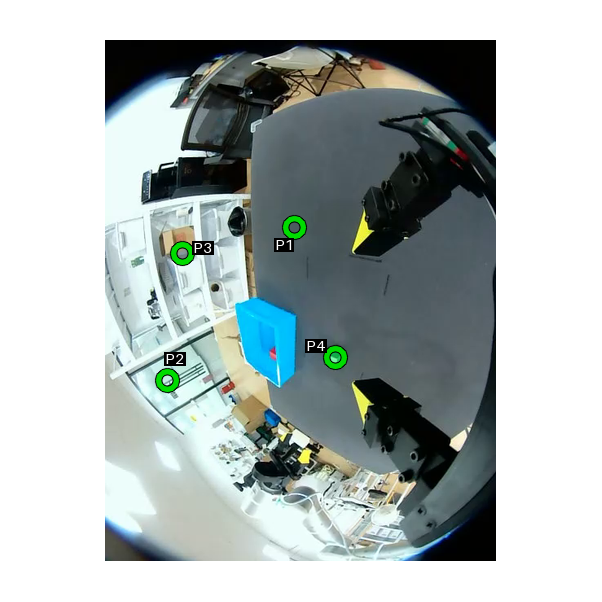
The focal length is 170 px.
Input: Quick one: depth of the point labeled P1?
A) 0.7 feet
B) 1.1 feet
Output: B
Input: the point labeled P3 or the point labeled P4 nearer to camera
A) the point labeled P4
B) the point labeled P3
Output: A
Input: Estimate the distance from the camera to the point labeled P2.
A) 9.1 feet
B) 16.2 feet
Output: A
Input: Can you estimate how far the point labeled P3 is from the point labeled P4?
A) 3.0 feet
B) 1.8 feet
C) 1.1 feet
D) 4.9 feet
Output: D
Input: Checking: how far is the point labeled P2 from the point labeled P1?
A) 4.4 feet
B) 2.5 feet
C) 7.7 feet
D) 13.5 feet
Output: D
